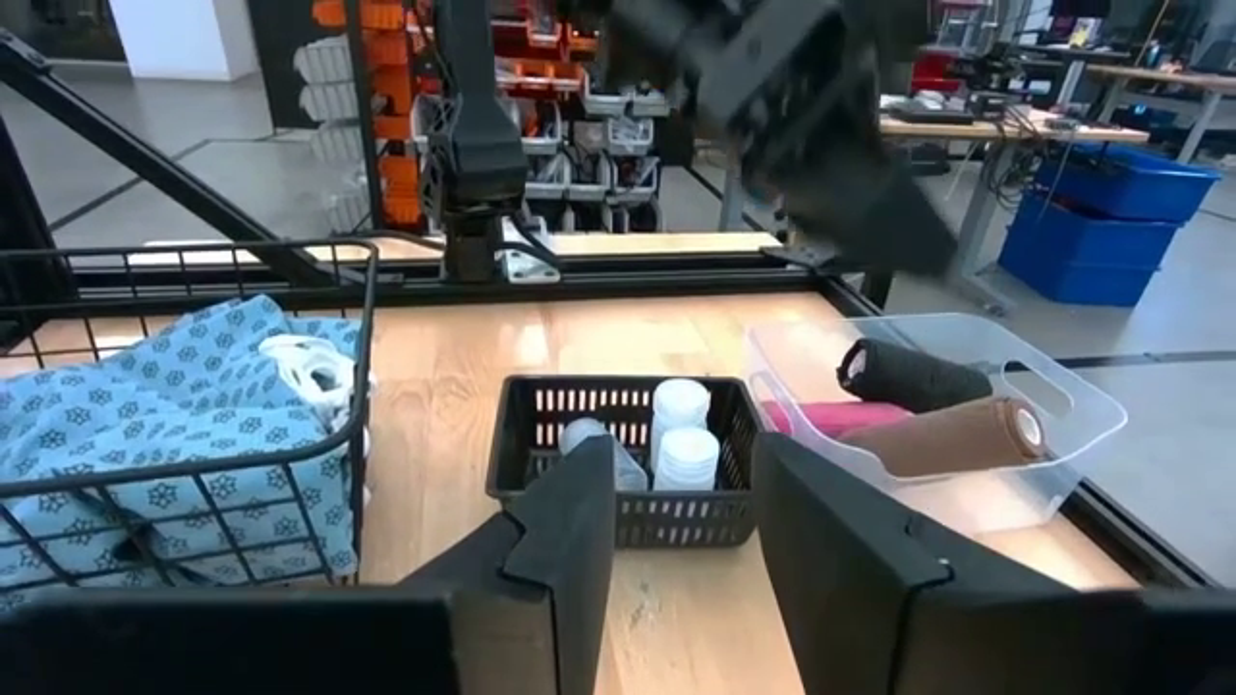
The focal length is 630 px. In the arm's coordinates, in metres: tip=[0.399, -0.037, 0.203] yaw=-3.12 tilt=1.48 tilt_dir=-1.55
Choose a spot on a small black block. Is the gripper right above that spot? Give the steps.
Small black block: pixel (912, 377)
Spot straight below the gripper: below the picture
Offset right in the picture: about 0.189 m
Offset up in the picture: about 0.282 m
Picture right, in the arm's axes = (cos(yaw), sin(yaw)) = (cos(-3.12), sin(-3.12)) = (-1.000, -0.022)
Picture up, in the arm's axes = (-sin(yaw), cos(yaw)) = (0.022, -1.000)
Move = offset right * picture right + offset up * picture up = 0.189 * (-1.000, -0.022) + 0.282 * (0.022, -1.000) = (-0.183, -0.286) m
New position = tip + move = (0.399, -0.037) + (-0.183, -0.286) = (0.216, -0.323) m
Length of the move = sqrt((-0.183)^2 + (-0.286)^2) = 0.340 m
Lined up (within 0.02 m)? 0.340 >= 0.02, so no
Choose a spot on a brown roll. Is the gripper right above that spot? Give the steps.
Brown roll: pixel (945, 443)
Spot straight below the gripper: below the picture
Offset right in the picture: about 0.171 m
Offset up in the picture: about 0.198 m
Picture right, in the arm's axes = (cos(yaw), sin(yaw)) = (cos(-3.12), sin(-3.12)) = (-1.000, -0.022)
Picture up, in the arm's axes = (-sin(yaw), cos(yaw)) = (0.022, -1.000)
Move = offset right * picture right + offset up * picture up = 0.171 * (-1.000, -0.022) + 0.198 * (0.022, -1.000) = (-0.167, -0.202) m
New position = tip + move = (0.399, -0.037) + (-0.167, -0.202) = (0.232, -0.239) m
Length of the move = sqrt((-0.167)^2 + (-0.202)^2) = 0.262 m
Lined up (within 0.02 m)? 0.262 >= 0.02, so no
